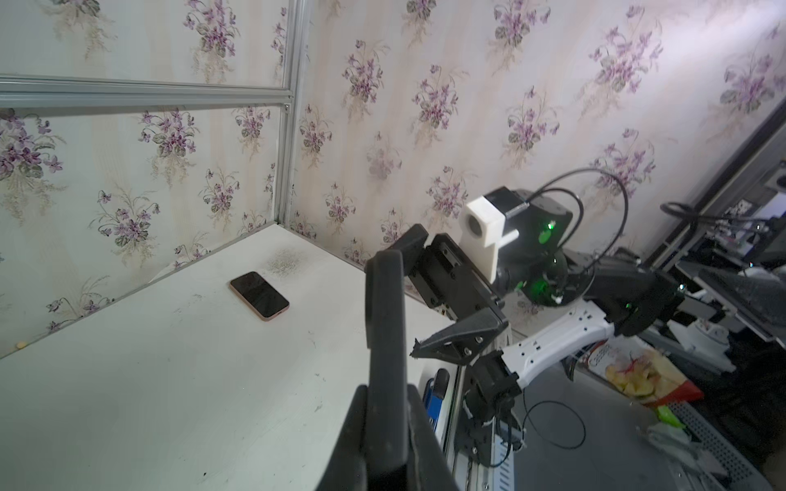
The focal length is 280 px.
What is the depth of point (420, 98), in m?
0.732
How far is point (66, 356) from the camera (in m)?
0.475
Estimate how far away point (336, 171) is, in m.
0.898
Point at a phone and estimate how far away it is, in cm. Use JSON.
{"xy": [249, 285], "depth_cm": 70.3}
